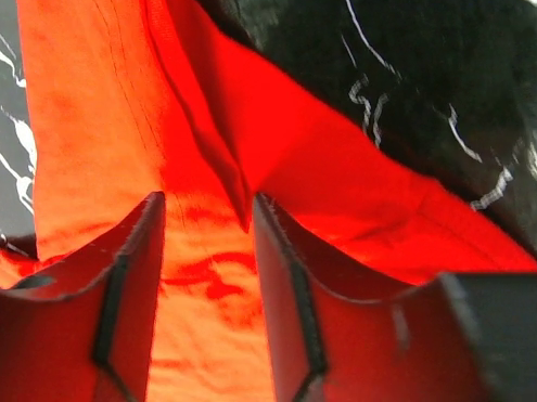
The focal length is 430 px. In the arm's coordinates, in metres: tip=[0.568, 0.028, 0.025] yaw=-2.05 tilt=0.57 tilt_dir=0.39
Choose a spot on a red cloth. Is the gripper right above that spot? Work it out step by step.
Red cloth: pixel (146, 103)
Going straight down, the gripper lands at: (215, 191)
Offset right in the picture ≈ -0.025 m
Offset up in the picture ≈ 0.031 m
Picture right, in the arm's axes = (cos(yaw), sin(yaw)) = (cos(-2.05), sin(-2.05)) = (-0.461, -0.887)
Picture up, in the arm's axes = (-sin(yaw), cos(yaw)) = (0.887, -0.461)
Move = offset right × picture right + offset up × picture up = -0.025 × (-0.461, -0.887) + 0.031 × (0.887, -0.461) = (0.039, 0.008) m
New position = tip + move = (0.568, 0.028) + (0.039, 0.008) = (0.607, 0.036) m
Distance to move = √(0.039² + 0.008²) = 0.040 m
Lined up (within 0.02 m)? 0.040 ≥ 0.02, so no
